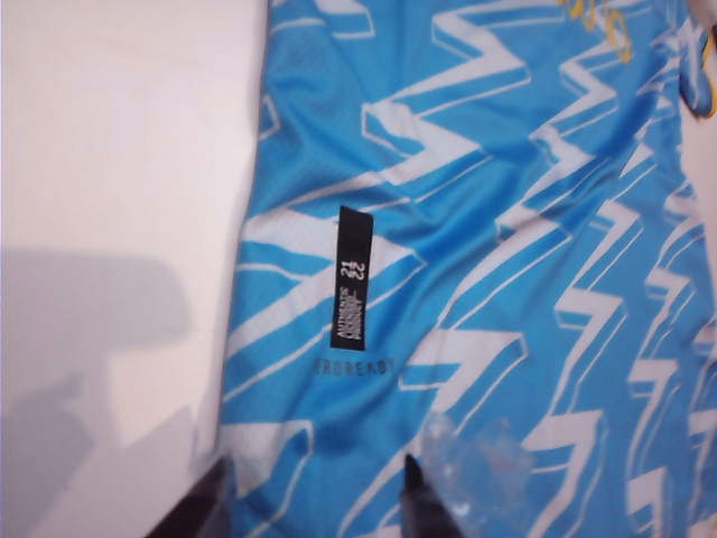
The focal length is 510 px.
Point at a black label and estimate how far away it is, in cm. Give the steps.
Pixel: (354, 224)
Endpoints: (347, 348), (356, 210)
Span in pixels = √((356 - 347)² + (348 - 210)²) = 138 px
Real span ≈ 5.4 cm
Distance = focal length × real span / span in pixels = 510 × 5.4 / 138 = 20.0 cm
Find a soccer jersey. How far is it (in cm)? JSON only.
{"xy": [472, 249], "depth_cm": 24.5}
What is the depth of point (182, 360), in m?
0.151
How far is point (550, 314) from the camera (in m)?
0.293
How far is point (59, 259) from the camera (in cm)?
13.4
